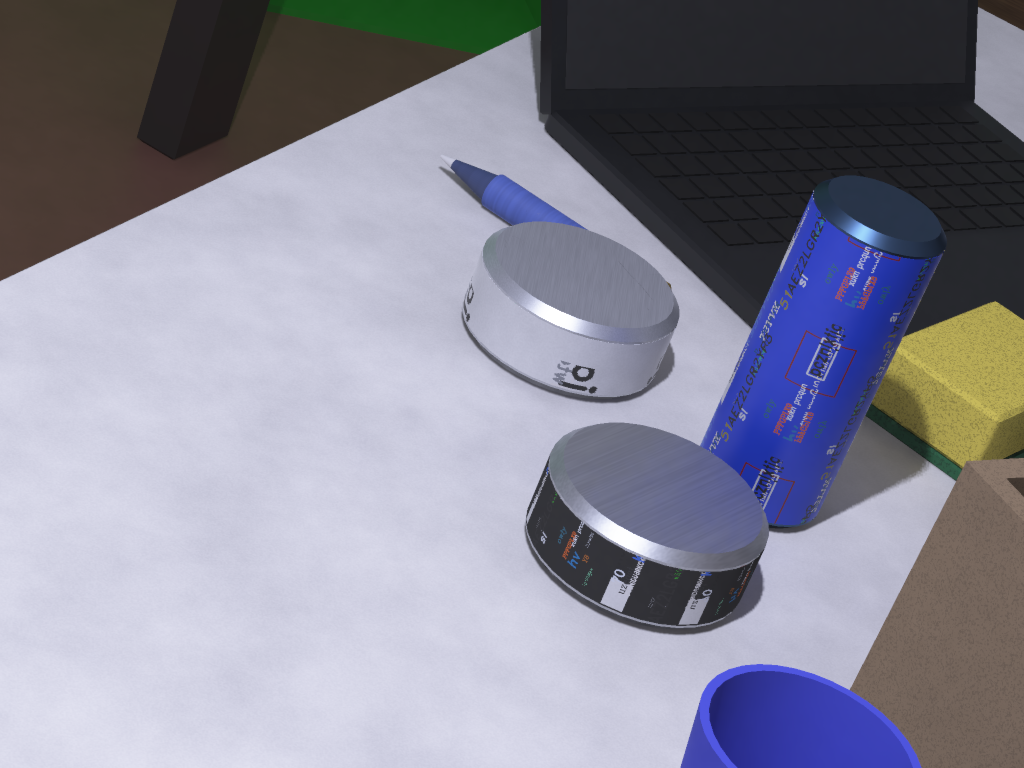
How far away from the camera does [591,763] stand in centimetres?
87.8

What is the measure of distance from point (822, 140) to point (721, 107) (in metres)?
0.054

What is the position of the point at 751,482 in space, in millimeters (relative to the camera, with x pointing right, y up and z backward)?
(92, -38, -1023)

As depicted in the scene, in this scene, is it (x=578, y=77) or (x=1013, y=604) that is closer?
(x=1013, y=604)

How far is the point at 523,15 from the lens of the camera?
303.1 cm

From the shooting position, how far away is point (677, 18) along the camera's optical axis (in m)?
1.304

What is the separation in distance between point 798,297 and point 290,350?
0.197 meters

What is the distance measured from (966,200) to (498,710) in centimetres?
54.0

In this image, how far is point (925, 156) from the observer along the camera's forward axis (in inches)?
53.53

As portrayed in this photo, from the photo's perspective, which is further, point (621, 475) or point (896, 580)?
point (896, 580)

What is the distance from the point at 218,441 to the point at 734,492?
0.621 feet

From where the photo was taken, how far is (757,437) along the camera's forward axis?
1.015 meters

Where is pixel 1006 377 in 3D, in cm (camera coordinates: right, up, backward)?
(20.9, 0.3, -112.9)

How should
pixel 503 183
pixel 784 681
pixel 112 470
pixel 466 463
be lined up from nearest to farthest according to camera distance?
pixel 784 681 < pixel 112 470 < pixel 466 463 < pixel 503 183

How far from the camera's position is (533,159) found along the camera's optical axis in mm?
1238

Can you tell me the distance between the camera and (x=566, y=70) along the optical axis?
4.144ft

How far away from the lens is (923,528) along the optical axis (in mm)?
1075
